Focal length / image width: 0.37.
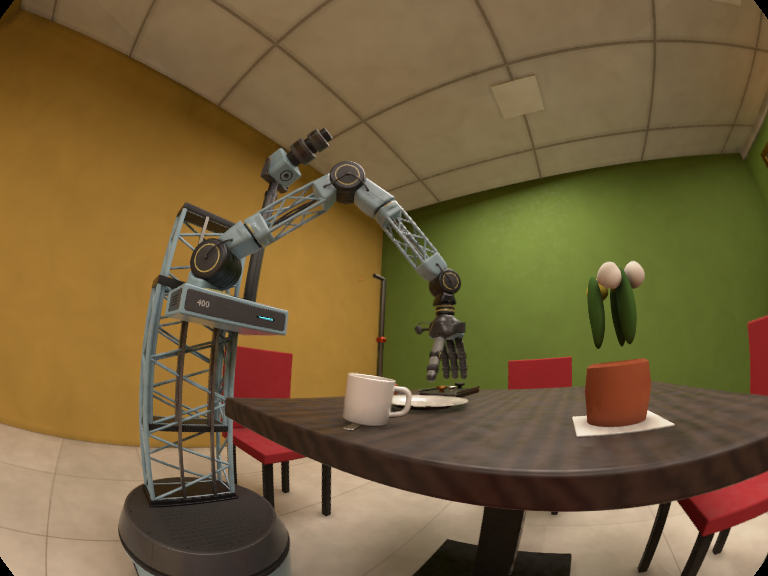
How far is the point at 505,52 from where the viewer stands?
1.585m

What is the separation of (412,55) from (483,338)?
298.1 cm

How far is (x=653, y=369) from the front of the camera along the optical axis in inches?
73.67

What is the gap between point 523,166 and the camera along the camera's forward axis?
2.965 meters

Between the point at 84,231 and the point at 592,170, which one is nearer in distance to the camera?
the point at 84,231

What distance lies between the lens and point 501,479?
227 millimetres

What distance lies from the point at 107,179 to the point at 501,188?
168.86 inches

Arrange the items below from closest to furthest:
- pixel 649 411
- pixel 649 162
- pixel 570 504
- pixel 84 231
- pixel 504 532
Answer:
pixel 570 504
pixel 649 411
pixel 504 532
pixel 84 231
pixel 649 162

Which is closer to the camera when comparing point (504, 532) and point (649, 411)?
point (649, 411)

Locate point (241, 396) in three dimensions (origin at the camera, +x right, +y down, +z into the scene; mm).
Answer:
(-754, 574, 1289)

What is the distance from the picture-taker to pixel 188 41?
1.326 meters

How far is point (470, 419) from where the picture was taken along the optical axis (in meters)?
0.525

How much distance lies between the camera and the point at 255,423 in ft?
1.560

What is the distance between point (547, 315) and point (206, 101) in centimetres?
426.4

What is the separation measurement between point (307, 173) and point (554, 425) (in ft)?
11.368

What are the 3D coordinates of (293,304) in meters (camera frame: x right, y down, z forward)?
(-0.940, 0.171, 2.831)

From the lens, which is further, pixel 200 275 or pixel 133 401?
pixel 133 401

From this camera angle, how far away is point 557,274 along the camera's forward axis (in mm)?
2770

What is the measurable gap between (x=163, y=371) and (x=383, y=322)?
1.863 metres

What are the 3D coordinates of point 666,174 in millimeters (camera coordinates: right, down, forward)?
(3518, -1414, 2040)

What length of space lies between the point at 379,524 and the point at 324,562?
43.2cm

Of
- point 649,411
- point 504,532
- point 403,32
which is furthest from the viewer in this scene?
point 403,32

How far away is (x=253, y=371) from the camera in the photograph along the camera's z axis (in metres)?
1.380
